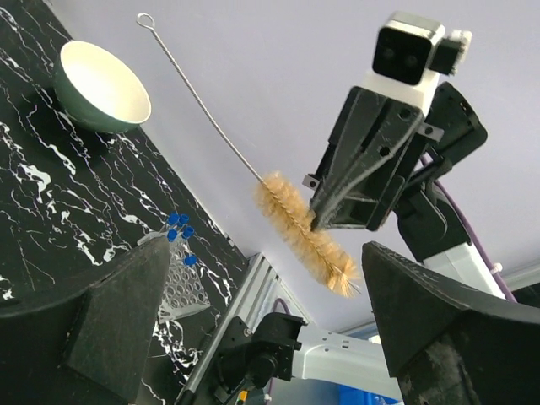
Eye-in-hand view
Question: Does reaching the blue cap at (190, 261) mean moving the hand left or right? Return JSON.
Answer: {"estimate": "left"}

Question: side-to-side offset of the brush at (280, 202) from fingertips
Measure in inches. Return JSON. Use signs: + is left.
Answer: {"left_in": -0.3}

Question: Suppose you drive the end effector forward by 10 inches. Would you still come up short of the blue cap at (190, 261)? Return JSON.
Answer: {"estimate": false}

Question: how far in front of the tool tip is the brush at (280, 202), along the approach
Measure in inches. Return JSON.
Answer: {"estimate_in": 1.9}

